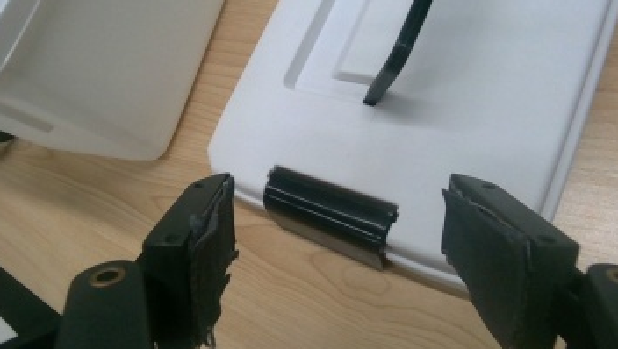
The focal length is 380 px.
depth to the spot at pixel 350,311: 192 mm
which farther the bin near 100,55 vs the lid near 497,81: The bin
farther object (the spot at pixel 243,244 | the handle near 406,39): The spot at pixel 243,244
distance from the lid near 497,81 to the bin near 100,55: 211 mm
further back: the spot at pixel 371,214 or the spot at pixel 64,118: The spot at pixel 64,118
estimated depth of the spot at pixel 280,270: 214 mm
